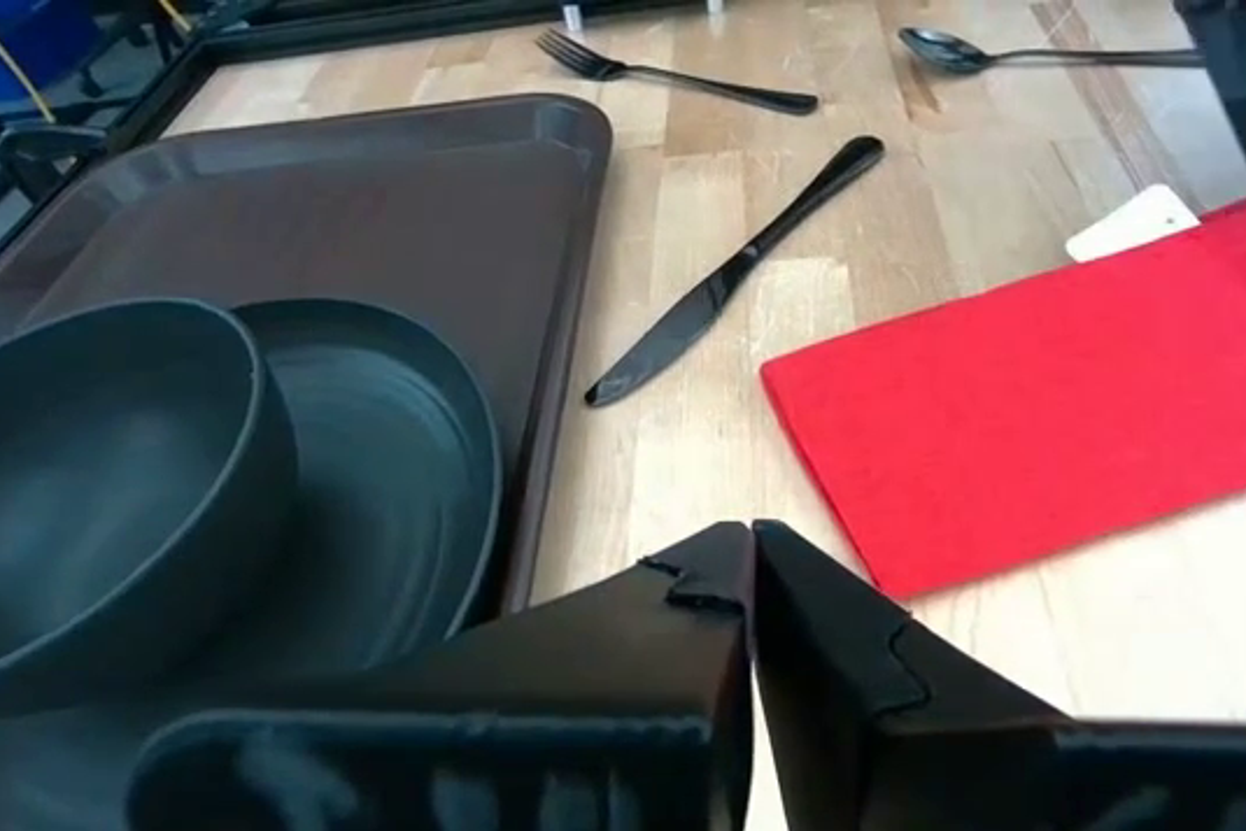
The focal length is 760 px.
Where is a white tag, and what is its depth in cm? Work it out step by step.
Pixel: (1156, 212)
Endpoints: (1067, 245), (1183, 202)
Apparent span = √((1183 - 1067)² + (245 - 202)²) = 124 px
Physical span ≈ 5.4 cm
Distance = focal length × physical span / apparent span = 760 × 5.4 / 124 = 33.1 cm
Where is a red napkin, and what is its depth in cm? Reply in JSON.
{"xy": [1074, 403], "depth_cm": 28.9}
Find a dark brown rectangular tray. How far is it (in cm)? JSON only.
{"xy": [411, 210], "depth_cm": 43.7}
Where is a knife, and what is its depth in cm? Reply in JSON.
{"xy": [685, 322], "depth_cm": 34.7}
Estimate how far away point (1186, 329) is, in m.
0.302
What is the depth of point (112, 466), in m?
0.288
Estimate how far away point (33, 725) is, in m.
0.259
